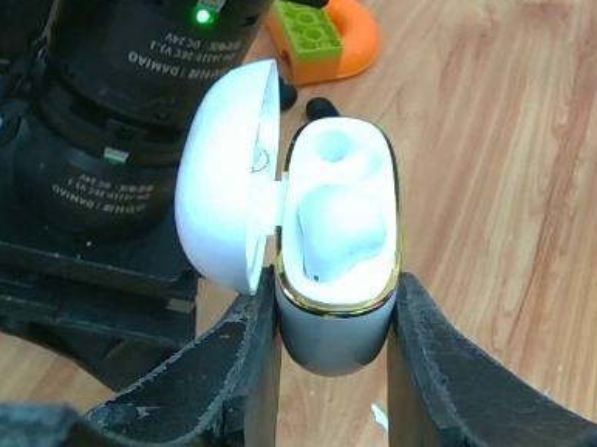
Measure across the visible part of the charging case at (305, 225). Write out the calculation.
Actual span ≈ 4.2 cm
Edge pixels: (185, 148), (396, 283)
Span in the image = √((396 - 185)² + (283 - 148)²) = 250 px
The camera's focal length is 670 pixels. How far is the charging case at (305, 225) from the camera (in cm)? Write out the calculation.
Distance from the camera = focal length · actual span / span in the image = 670 · 4.2 / 250 = 11.3 cm
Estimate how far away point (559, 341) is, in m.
0.36
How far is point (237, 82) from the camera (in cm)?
12.2
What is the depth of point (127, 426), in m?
0.07
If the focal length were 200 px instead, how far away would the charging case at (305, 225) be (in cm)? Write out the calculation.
Distance from the camera = focal length · actual span / span in the image = 200 · 4.2 / 250 = 3.4 cm
